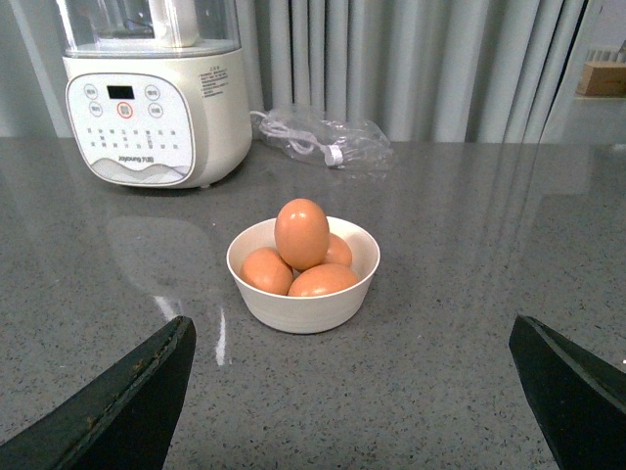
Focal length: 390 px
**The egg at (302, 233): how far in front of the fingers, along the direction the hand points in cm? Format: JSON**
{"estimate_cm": 17.2}

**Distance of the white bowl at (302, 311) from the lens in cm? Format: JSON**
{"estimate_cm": 26.7}

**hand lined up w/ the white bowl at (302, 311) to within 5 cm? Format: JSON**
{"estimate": false}

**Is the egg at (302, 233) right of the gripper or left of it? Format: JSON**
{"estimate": "left"}

